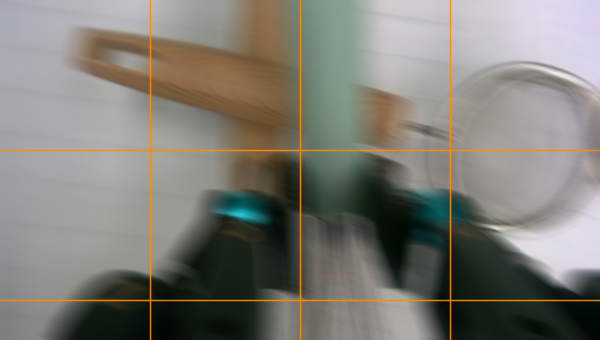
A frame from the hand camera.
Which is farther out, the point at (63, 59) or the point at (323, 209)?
The point at (63, 59).

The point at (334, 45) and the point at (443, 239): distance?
About 5.4 centimeters.

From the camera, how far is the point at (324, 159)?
About 8.9 centimeters.

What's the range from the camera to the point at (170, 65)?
About 10.5 centimeters.

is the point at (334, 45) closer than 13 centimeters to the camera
Yes.

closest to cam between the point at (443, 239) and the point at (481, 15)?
The point at (443, 239).

